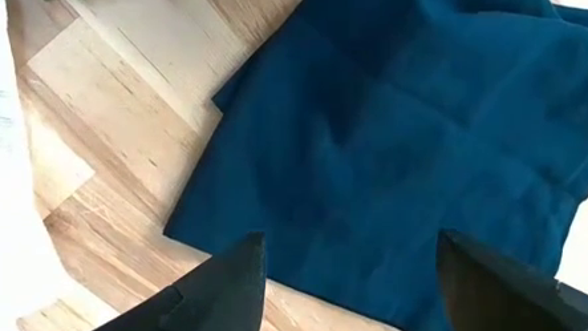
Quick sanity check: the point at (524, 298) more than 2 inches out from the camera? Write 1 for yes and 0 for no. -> 1
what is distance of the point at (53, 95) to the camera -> I'd estimate 7 inches.
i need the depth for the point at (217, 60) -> 8 inches or so.
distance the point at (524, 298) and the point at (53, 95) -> Roughly 7 inches.
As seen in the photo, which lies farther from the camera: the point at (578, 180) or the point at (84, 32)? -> The more distant is the point at (578, 180).
